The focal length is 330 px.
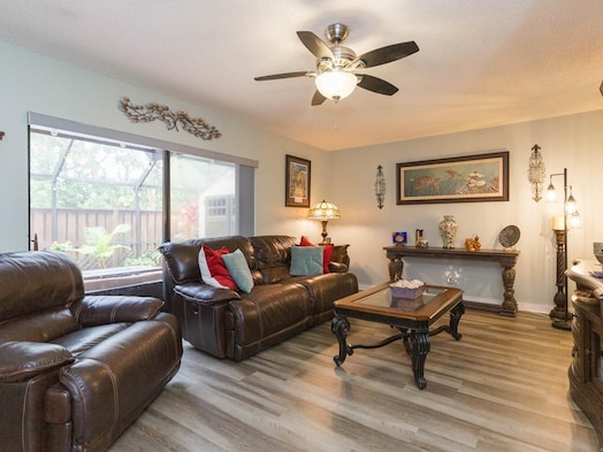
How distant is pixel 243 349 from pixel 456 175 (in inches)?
149

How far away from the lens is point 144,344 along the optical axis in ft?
6.26

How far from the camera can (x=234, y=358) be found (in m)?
2.71

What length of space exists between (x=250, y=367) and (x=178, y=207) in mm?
2127

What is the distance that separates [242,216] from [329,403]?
9.52 feet

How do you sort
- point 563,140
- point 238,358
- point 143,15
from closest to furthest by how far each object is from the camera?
1. point 143,15
2. point 238,358
3. point 563,140

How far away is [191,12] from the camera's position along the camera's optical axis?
6.75 ft

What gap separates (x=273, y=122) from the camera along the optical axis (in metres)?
4.31

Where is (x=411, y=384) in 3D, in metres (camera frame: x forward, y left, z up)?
(2.31, -0.78, -1.13)

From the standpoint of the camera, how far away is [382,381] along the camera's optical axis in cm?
237

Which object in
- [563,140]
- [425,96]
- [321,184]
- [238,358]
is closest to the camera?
[238,358]

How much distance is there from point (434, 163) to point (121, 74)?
4.09m

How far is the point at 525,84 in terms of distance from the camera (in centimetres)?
307

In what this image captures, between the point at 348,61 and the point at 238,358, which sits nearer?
the point at 348,61

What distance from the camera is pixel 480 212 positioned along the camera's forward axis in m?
4.51

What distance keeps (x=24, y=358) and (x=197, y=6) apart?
6.78ft

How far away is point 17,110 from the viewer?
2535 millimetres

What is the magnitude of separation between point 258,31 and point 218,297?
1.99m

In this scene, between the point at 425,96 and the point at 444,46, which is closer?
the point at 444,46

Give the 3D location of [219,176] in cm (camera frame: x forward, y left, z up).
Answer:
(439, 110, 67)

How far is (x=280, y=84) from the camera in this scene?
311 centimetres

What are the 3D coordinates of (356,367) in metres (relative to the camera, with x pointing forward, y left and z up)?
(2.61, -0.44, -1.14)

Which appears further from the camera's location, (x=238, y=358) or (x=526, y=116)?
(x=526, y=116)
